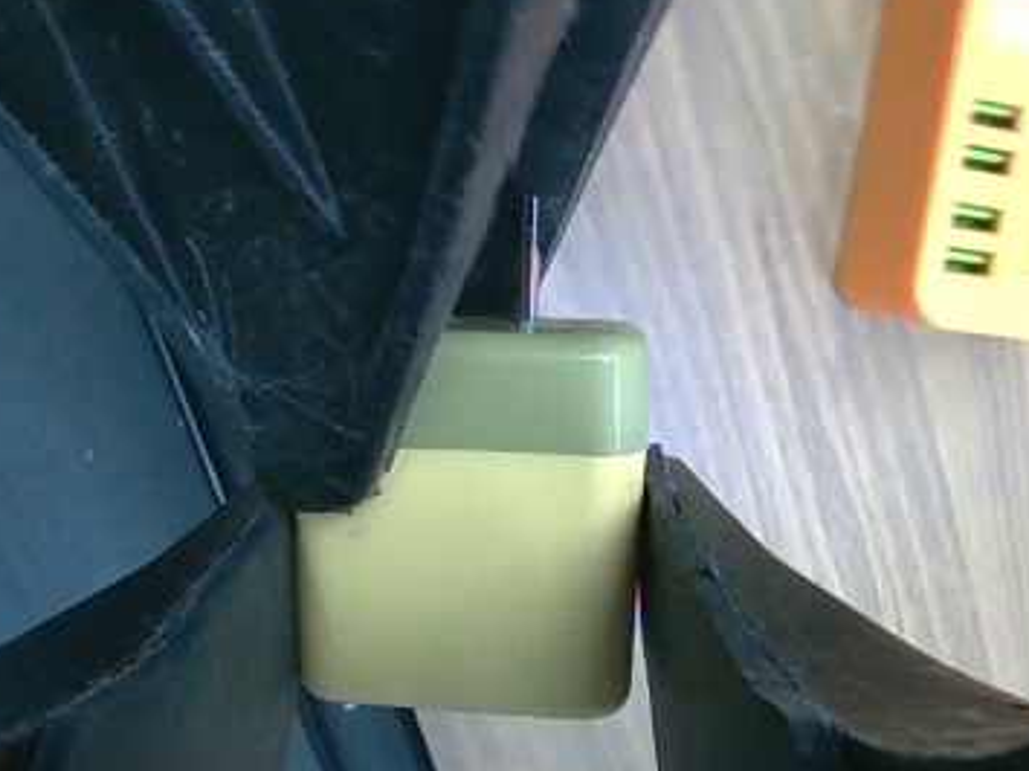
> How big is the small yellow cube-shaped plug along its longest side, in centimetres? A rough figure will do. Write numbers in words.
four centimetres
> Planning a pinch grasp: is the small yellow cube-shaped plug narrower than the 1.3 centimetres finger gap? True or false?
false
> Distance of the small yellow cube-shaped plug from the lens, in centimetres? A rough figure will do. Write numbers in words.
thirteen centimetres
